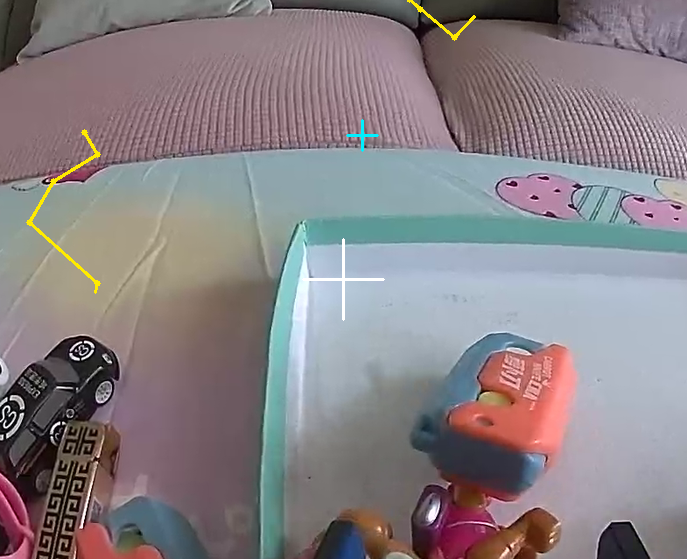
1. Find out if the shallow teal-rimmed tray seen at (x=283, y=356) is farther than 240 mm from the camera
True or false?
false
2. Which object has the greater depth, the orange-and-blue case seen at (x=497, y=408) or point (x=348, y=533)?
The orange-and-blue case seen at (x=497, y=408) lies farther out.
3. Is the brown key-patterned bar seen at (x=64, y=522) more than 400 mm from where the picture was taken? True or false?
false
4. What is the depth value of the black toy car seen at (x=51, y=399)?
Its depth is about 182 mm.
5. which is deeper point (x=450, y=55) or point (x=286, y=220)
I'd go with point (x=450, y=55).
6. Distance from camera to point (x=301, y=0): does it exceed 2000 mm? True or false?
false
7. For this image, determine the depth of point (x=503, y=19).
Around 805 mm.
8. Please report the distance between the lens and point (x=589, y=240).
Approximately 240 mm.
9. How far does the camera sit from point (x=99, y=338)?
Around 230 mm.
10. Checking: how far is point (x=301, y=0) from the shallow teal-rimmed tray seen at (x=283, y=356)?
About 775 mm.
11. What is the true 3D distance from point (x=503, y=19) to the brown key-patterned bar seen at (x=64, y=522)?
About 899 mm, straight-line.
